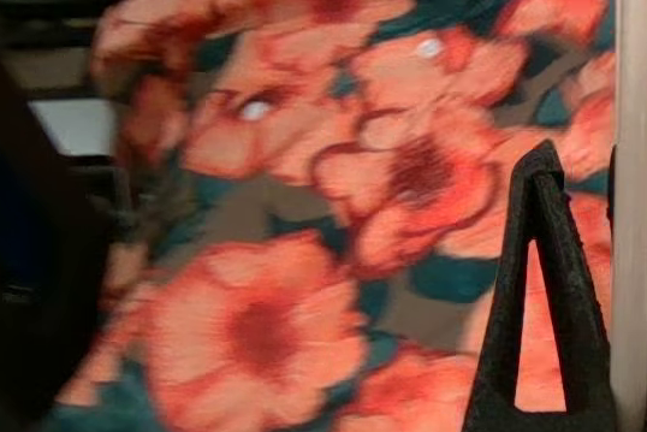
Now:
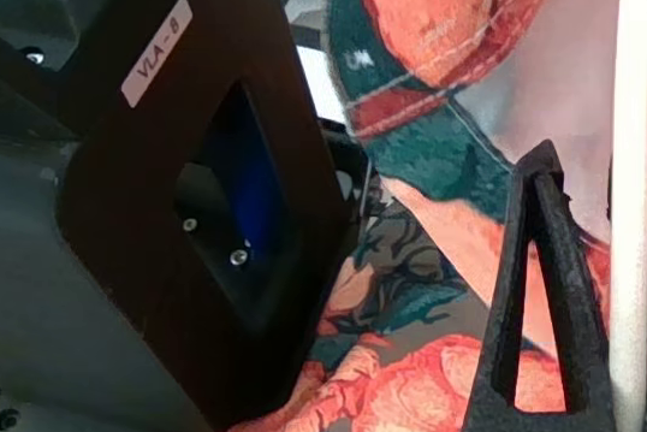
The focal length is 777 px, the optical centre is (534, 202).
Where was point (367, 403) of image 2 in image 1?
[155, 320]
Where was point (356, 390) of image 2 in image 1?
[142, 314]
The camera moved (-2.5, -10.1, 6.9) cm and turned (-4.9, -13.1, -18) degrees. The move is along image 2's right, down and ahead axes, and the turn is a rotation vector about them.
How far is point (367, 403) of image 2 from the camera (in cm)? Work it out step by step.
Same point in image 1: (155, 320)
Lens distortion: small
Corrected for the turn = (155, 320) rotated by (4.9, 13.1, 18) degrees = (348, 161)
Parallax in y = 161 - 403 = -242 px
Pixels from centre = 161 - 202 = -41 px
Depth = (focal length * move down - pixels from centre * move ahead) / parallax = (777 * (-10.1) - (-41) * 6.9) / (-242) = (-7847.7 - (-282.9)) / (-242) = -7564.8 / (-242) = 31.3 cm
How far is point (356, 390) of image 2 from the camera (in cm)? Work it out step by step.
Same point in image 1: (142, 314)
Lens distortion: small
Corrected for the turn = (142, 314) rotated by (4.9, 13.1, 18) degrees = (339, 152)
Parallax in y = 152 - 390 = -238 px
Pixels from centre = 152 - 202 = -50 px
Depth = (focal length * move down - pixels from centre * move ahead) / parallax = (777 * (-10.1) - (-50) * 6.9) / (-238) = (-7847.7 - (-345)) / (-238) = -7502.7 / (-238) = 31.5 cm
